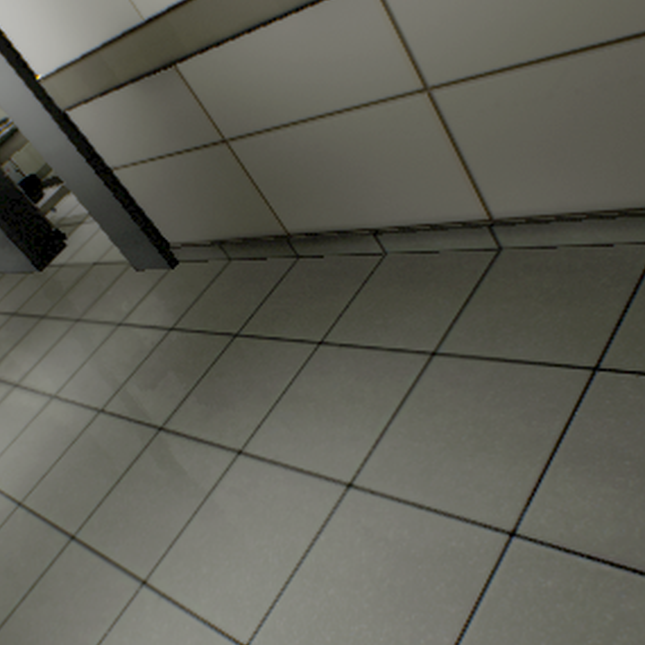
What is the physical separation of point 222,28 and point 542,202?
3.81 feet

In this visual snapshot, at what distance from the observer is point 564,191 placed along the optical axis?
7.16 feet

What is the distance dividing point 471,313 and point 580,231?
0.39 meters

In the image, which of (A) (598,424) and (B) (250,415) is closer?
(A) (598,424)

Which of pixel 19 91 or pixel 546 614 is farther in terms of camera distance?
pixel 19 91

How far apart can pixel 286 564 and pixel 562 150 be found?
136 centimetres

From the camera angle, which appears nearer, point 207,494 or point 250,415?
point 207,494

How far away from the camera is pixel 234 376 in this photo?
274cm

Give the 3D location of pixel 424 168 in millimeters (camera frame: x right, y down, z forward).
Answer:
(323, -505, 2414)

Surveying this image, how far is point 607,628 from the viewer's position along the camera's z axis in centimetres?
142

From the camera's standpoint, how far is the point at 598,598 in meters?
1.46

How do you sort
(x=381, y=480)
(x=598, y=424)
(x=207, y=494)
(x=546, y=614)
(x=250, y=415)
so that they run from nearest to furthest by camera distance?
(x=546, y=614) < (x=598, y=424) < (x=381, y=480) < (x=207, y=494) < (x=250, y=415)

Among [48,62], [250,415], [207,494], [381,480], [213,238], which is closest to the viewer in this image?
[381,480]

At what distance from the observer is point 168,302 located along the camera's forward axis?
141 inches

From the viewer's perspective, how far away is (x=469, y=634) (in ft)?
5.04

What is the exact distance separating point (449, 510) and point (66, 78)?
246cm

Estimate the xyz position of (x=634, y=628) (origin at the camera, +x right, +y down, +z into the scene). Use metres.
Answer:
(0.57, 0.56, 1.39)

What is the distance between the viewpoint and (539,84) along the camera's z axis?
196cm

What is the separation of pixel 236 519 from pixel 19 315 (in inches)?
124

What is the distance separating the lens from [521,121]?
2078 mm

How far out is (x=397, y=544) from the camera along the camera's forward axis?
179cm

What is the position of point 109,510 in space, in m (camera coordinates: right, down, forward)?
(-0.76, 0.67, 2.51)

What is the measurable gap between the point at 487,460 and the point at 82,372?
2.29 meters
